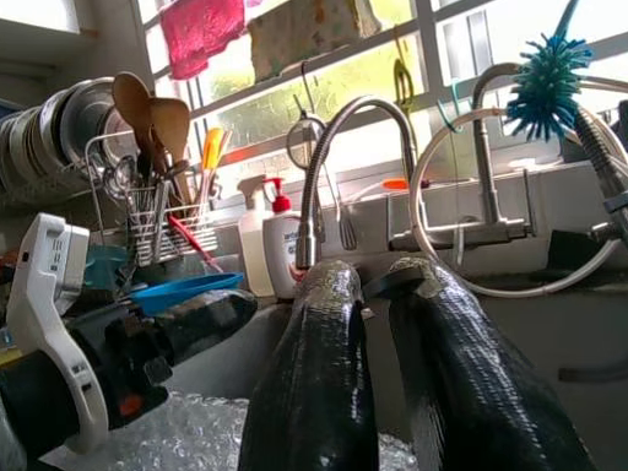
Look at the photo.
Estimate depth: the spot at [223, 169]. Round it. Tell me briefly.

Estimated at 95 centimeters.

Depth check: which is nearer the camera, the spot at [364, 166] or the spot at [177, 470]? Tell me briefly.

the spot at [177, 470]

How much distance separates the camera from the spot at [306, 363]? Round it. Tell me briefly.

Depth: 6 centimeters.

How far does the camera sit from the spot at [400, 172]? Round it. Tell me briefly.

The spot at [400, 172] sits about 77 centimeters away.

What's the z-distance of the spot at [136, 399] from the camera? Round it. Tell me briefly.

25 centimeters.

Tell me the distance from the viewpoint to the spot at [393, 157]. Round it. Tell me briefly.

Looks like 77 centimeters.

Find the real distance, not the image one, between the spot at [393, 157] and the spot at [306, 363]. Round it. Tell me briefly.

Best guess: 73 centimeters.

